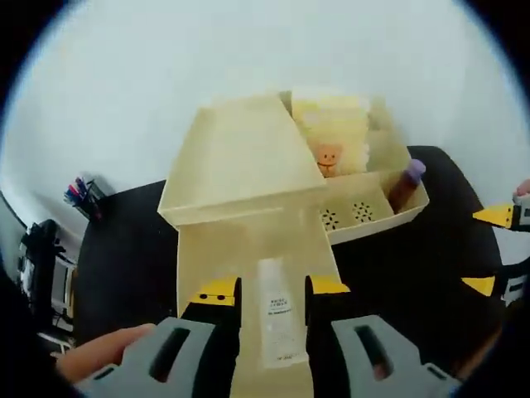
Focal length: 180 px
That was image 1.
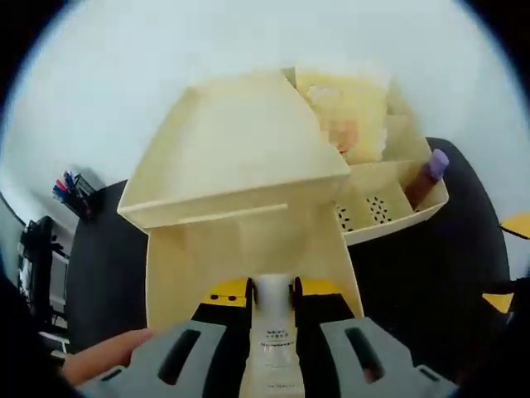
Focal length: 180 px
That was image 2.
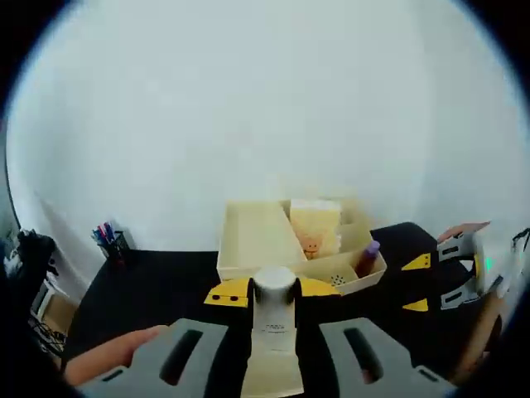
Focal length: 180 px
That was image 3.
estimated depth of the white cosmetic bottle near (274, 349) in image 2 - 8 centimeters
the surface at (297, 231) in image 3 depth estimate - 38 centimeters
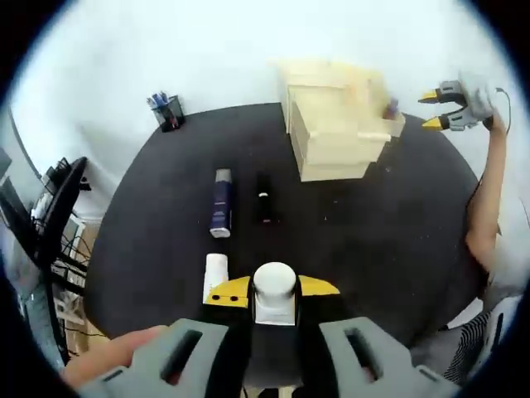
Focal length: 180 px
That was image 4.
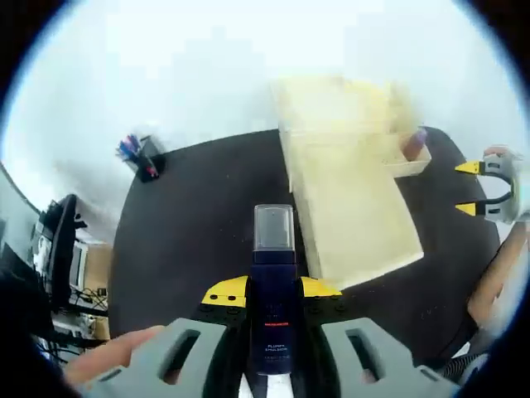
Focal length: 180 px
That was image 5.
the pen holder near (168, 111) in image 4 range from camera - 44 centimeters
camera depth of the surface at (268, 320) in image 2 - 9 centimeters
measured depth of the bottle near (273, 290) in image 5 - 9 centimeters
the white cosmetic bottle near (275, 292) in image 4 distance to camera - 9 centimeters
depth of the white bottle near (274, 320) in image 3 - 9 centimeters
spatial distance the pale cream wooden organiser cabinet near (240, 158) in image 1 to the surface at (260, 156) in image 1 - 2 centimeters
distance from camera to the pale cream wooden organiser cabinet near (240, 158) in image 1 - 16 centimeters
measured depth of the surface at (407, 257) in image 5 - 14 centimeters
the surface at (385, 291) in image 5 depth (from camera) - 21 centimeters
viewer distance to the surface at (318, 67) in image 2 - 14 centimeters
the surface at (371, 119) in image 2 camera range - 17 centimeters
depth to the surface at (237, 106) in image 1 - 24 centimeters
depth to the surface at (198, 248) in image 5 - 29 centimeters
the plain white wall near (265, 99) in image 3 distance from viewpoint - 33 centimeters
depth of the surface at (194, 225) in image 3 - 44 centimeters
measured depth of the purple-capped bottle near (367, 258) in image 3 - 33 centimeters
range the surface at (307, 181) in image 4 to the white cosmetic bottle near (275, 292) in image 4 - 24 centimeters
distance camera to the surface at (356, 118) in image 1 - 21 centimeters
